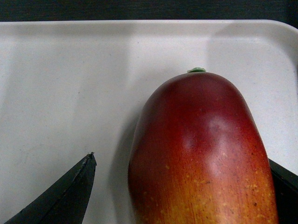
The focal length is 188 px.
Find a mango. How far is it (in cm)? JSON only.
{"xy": [203, 154], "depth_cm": 6.6}
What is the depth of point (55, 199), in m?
0.068
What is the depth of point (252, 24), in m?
0.117
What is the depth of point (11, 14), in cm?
15.0
